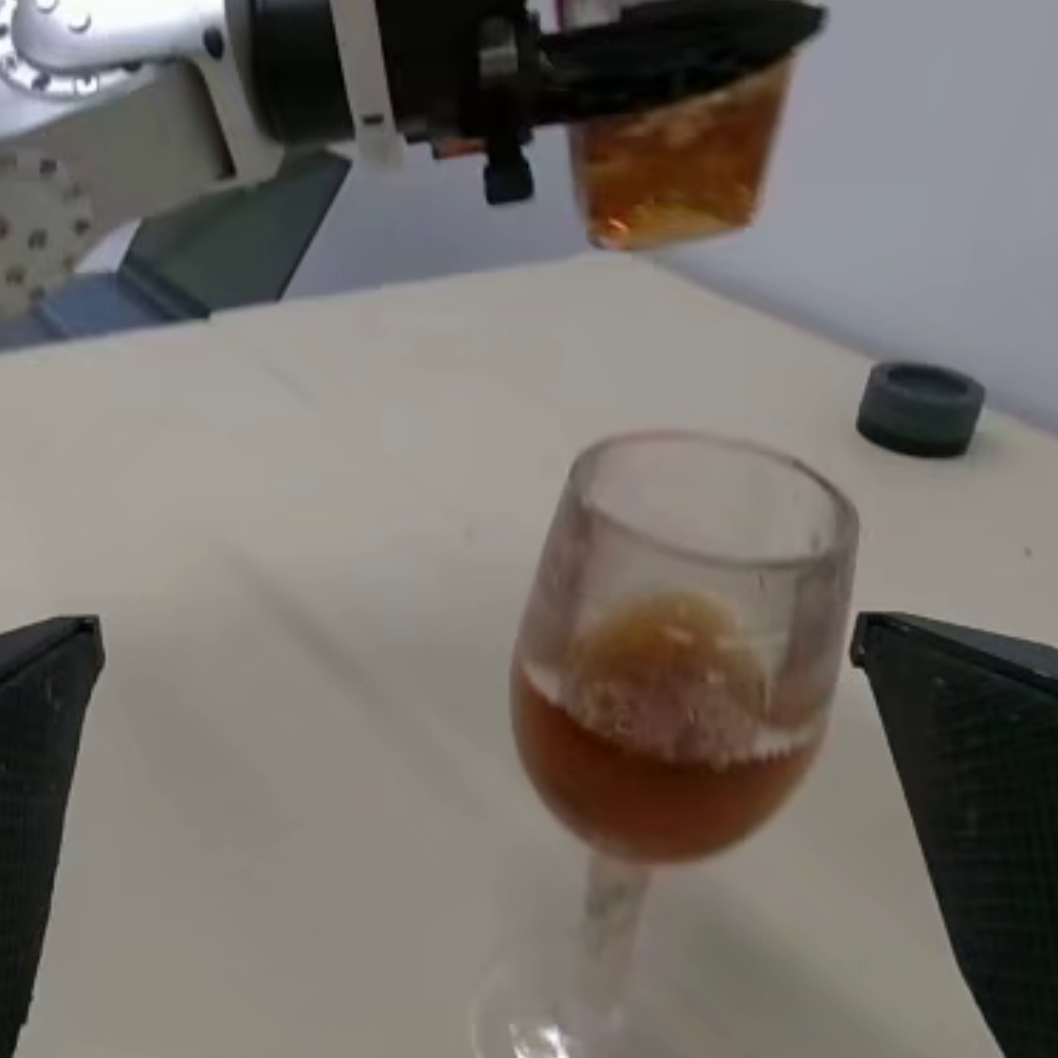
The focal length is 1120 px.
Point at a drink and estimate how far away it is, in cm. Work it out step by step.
Pixel: (649, 743)
Edge pixels: (540, 795), (767, 682)
Apparent span = sqrt((767 - 540)^2 + (795 - 682)^2) = 254 px
Actual span ≈ 5.4 cm
Distance = focal length * actual span / apparent span = 1120 * 5.4 / 254 = 23.8 cm
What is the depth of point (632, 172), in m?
0.295
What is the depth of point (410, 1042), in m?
0.302
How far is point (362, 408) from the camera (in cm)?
64.9
